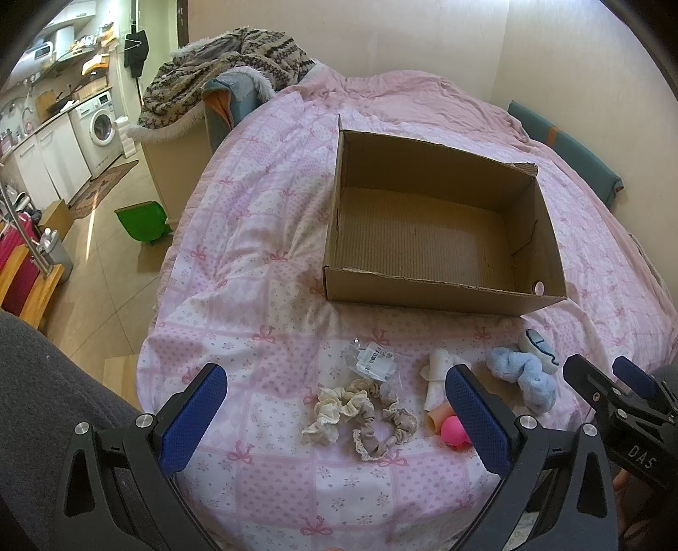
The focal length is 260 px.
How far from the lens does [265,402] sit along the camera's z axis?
0.22 m

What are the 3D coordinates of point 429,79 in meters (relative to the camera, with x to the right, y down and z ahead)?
(0.550, -1.238, 1.106)

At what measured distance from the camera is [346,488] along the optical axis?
0.16 m

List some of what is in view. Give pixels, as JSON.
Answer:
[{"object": "scrunchies", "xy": [360, 413]}]

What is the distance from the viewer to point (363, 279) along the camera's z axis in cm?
22.9

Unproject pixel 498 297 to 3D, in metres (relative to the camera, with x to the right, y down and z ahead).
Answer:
(0.166, 0.009, 0.231)

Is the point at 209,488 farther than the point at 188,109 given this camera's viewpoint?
No

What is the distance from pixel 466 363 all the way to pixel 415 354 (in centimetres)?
5.8

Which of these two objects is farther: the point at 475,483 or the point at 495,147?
the point at 495,147

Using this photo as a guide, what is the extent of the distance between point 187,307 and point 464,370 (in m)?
0.29

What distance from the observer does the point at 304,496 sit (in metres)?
0.16

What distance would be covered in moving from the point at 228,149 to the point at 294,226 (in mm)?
229

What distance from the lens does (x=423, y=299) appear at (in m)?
0.27

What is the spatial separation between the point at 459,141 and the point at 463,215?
61.0 cm

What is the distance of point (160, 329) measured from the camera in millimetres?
243

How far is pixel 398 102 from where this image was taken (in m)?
1.04

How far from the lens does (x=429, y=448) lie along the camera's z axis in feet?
0.63
